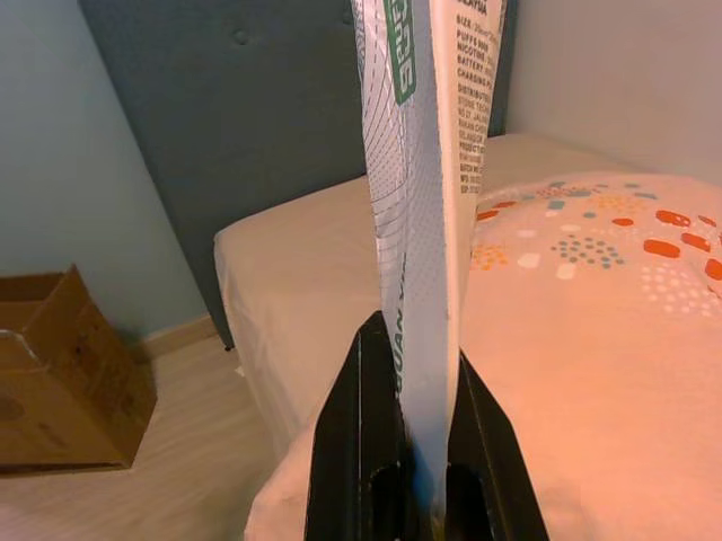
Q1. how far the point at (556, 408) from the small flat packet @ (416, 203)
Options: 159.0 cm | 91.3 cm | 52.4 cm | 30.1 cm
A1. 30.1 cm

Q2. how far the point at (264, 215) from the point at (539, 215)
Options: 44.8 cm | 63.4 cm | 31.7 cm | 22.4 cm
A2. 63.4 cm

Q3. how far the point at (549, 231) from the point at (579, 379)
Options: 34.6 cm | 10.2 cm | 18.8 cm | 5.6 cm
A3. 18.8 cm

Q4. how far the point at (456, 415) from the point at (447, 216)
Options: 3.2 cm | 4.6 cm
A4. 3.2 cm

